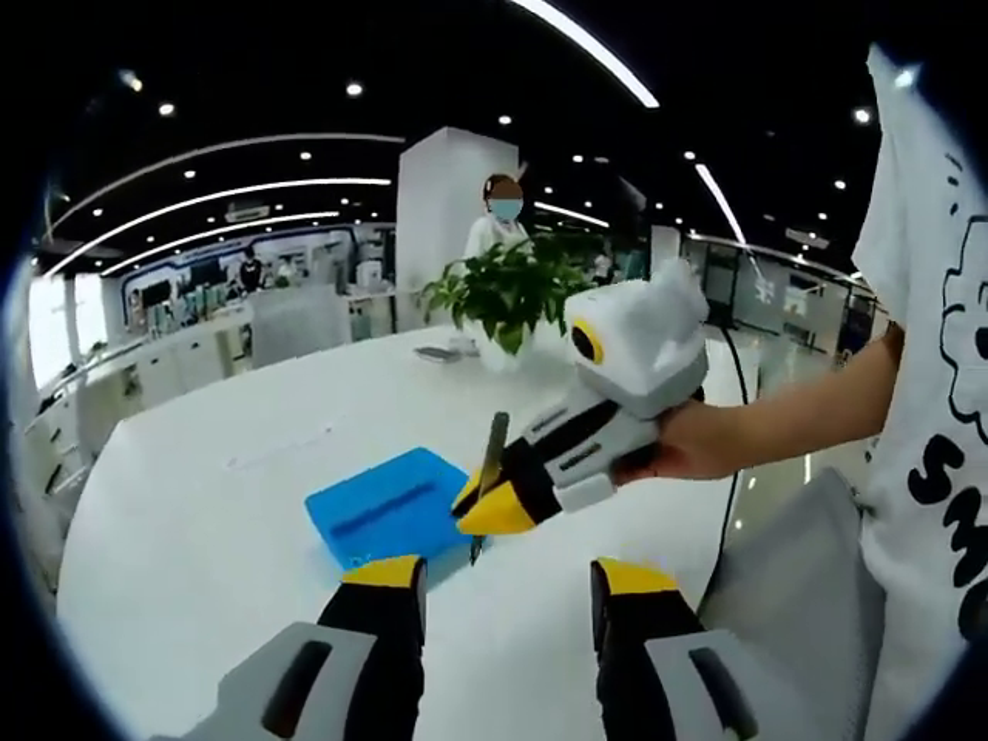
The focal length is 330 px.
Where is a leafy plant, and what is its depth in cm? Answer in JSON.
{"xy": [516, 286], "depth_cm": 64.9}
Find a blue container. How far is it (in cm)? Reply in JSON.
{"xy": [386, 513], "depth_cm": 35.1}
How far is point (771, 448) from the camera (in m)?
0.176
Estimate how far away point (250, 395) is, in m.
0.625
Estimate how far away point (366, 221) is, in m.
4.449
